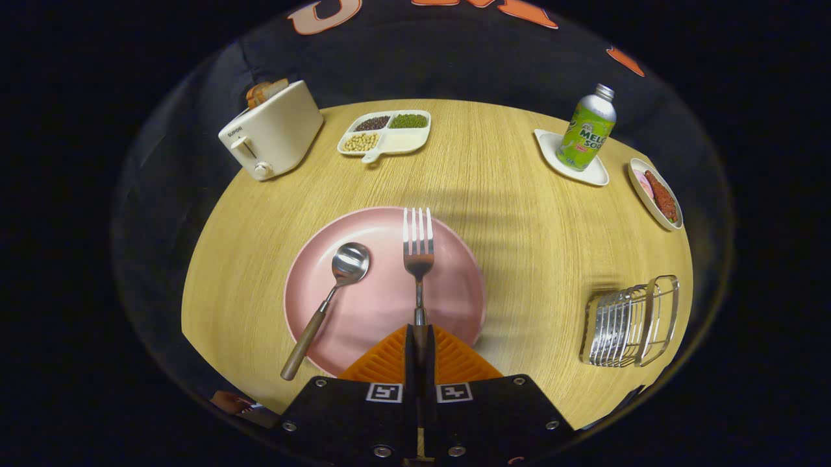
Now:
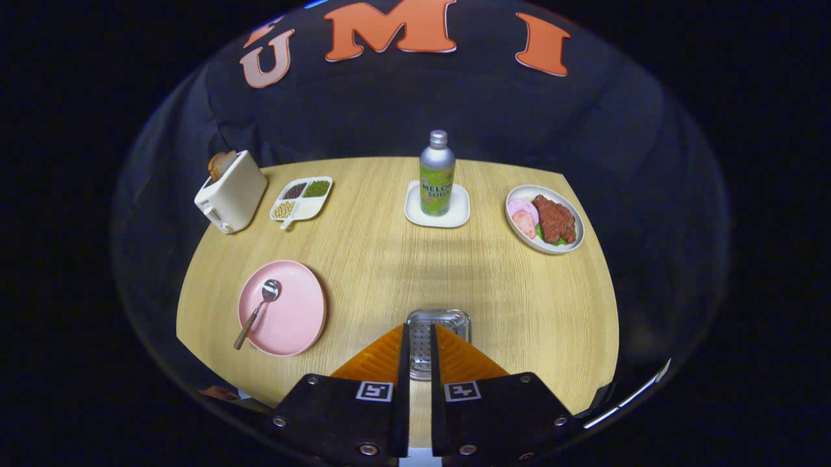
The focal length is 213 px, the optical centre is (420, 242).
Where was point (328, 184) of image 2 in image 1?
[425, 117]
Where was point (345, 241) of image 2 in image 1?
[477, 185]
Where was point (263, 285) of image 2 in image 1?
[338, 253]
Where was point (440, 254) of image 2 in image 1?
[597, 214]
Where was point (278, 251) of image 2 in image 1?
[356, 196]
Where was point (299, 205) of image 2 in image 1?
[386, 136]
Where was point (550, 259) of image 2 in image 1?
[667, 235]
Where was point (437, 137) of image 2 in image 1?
[605, 88]
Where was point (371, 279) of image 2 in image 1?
[531, 241]
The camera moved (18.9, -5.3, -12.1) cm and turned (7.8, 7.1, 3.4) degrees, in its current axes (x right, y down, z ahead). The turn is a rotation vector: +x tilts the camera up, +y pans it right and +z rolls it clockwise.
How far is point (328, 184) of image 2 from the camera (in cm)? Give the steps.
In image 1: (425, 117)
Lens distortion: too large to triangulate
Depth ≈ 49.7 cm
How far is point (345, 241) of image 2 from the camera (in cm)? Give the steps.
In image 1: (477, 185)
Lens distortion: too large to triangulate
Depth ≈ 41.1 cm
